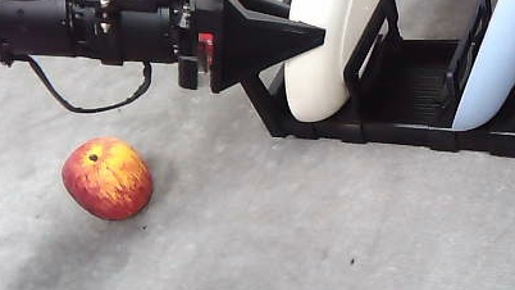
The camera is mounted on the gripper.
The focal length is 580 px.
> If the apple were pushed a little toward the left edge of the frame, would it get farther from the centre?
yes
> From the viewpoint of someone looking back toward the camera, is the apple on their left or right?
right
